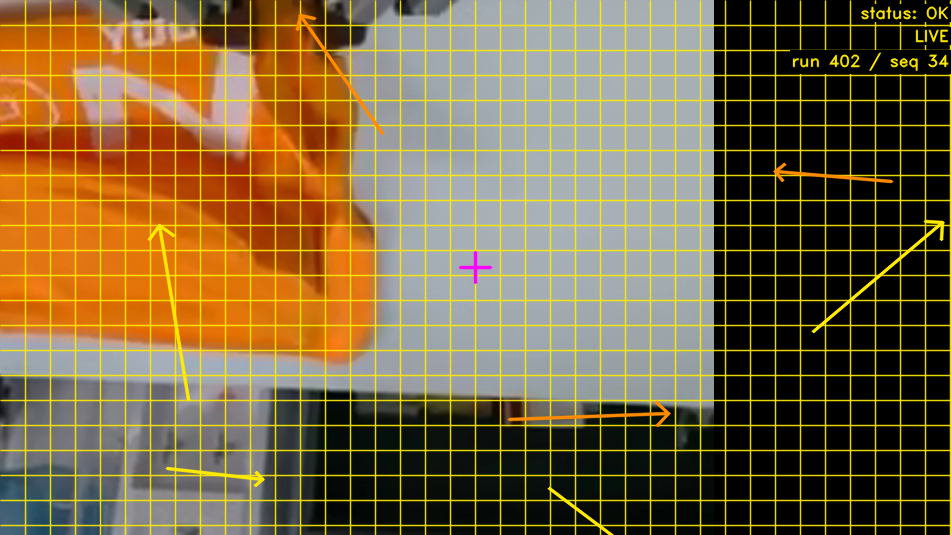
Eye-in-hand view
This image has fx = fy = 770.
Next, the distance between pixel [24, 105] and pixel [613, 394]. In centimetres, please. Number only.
48.7
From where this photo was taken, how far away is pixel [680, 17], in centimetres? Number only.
21.8
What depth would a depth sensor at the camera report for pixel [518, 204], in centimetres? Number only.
32.8
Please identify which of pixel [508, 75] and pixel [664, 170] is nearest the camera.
pixel [508, 75]
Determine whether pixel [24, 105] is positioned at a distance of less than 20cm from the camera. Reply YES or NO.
NO
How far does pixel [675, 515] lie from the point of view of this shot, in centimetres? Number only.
173.5
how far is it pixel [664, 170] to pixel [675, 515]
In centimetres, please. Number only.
165.3
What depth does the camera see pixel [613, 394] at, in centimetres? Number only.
60.3
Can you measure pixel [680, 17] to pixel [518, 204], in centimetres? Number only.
12.2
